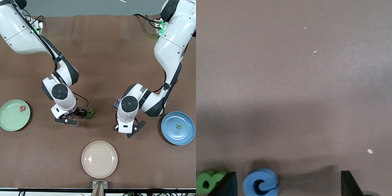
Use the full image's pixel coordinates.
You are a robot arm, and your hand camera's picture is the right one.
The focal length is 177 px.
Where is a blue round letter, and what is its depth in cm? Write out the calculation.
Location: (261, 185)
Edge pixels: (243, 187), (277, 184)
Apparent size = sqrt((277 - 243)**2 + (187 - 184)**2) = 34 px
Physical size ~ 3.1 cm
Distance = focal length * physical size / apparent size = 177 * 3.1 / 34 = 16.1 cm
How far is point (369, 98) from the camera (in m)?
0.155
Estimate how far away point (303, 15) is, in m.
0.152
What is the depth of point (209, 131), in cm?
16.6
